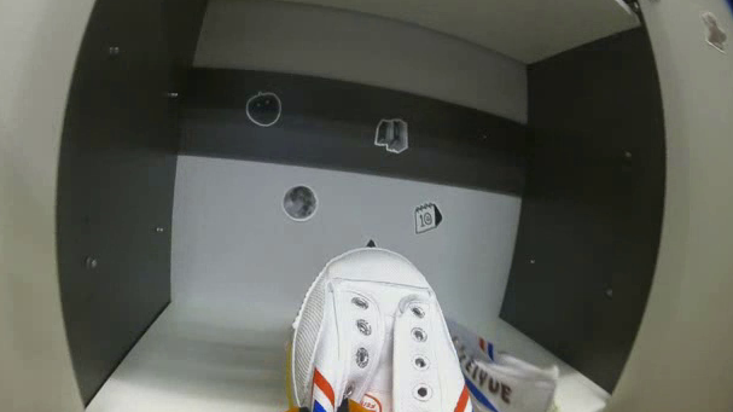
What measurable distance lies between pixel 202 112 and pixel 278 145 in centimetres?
7.1

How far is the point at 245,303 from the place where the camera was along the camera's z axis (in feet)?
1.04

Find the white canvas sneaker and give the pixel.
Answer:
(383, 360)

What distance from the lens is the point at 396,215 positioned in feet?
1.17

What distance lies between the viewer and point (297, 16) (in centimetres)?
29.8

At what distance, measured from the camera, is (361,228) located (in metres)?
0.34

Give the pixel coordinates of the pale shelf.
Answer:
(178, 384)

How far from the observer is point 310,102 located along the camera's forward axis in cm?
31.4

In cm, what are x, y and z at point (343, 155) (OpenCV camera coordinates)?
(-1.9, -5.0, 33.1)

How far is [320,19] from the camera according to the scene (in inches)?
12.01

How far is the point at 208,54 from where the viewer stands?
0.916 feet

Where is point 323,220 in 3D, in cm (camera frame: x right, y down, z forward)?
(-3.8, 1.4, 33.2)

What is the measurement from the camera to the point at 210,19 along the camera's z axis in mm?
275
